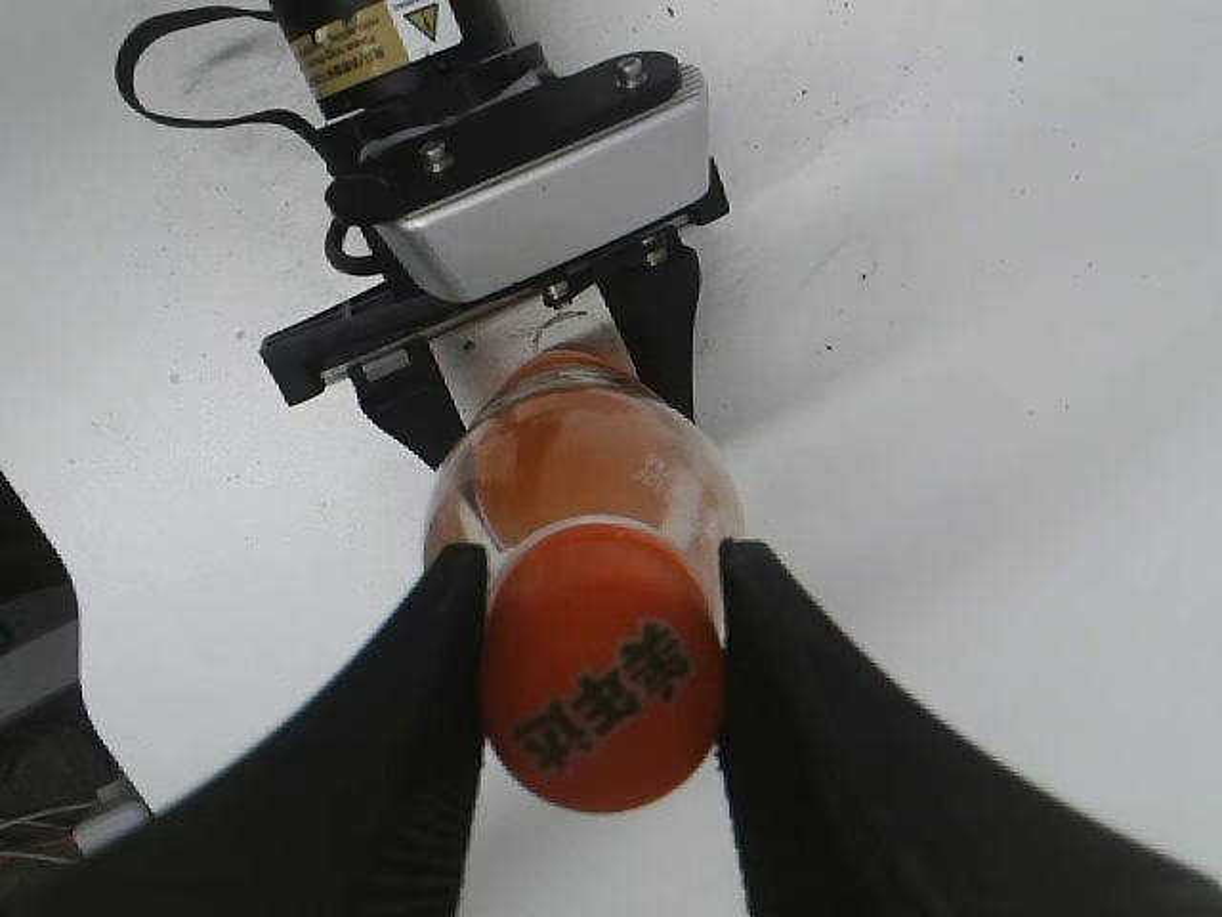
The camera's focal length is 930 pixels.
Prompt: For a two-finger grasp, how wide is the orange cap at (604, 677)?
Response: around 1.1 inches

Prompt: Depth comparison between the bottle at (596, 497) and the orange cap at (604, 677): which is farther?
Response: the bottle

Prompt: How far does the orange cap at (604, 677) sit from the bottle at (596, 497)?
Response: around 1.4 inches

